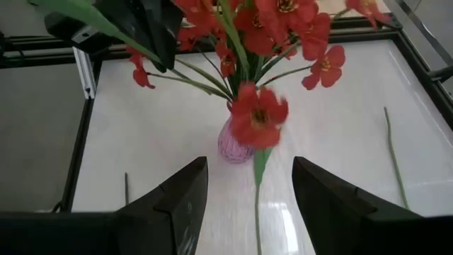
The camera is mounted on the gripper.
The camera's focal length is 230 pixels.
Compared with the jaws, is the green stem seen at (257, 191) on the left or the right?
right
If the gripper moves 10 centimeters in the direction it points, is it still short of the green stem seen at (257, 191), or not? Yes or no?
yes
